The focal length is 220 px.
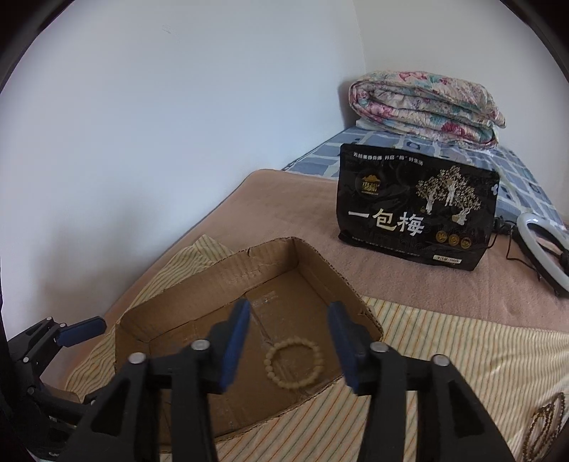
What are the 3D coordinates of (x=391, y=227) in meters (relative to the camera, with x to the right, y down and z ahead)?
(0.147, -0.026, 0.280)

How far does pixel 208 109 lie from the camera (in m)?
0.379

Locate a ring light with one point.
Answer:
(536, 245)

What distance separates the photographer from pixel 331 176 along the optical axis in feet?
1.746

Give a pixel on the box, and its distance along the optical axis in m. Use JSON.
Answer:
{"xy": [227, 277], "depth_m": 0.260}

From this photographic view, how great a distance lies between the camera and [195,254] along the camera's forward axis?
0.358 m

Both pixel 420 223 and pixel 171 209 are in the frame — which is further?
pixel 171 209

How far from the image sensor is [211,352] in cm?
7.7

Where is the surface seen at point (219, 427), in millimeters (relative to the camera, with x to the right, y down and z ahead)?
(-67, 183, 158)

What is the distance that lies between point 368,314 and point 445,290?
0.157 m

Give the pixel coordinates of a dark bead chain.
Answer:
(548, 423)

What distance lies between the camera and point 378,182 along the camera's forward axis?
267 mm

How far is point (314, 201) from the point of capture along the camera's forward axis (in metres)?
0.432

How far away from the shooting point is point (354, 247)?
0.326 meters

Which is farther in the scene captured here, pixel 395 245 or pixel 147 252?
pixel 147 252

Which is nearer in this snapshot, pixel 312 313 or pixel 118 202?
pixel 312 313

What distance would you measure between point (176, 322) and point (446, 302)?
0.352 meters

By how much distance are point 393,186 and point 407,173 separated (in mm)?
26

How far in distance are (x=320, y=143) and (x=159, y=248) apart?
0.704 m

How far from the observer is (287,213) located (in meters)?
0.416
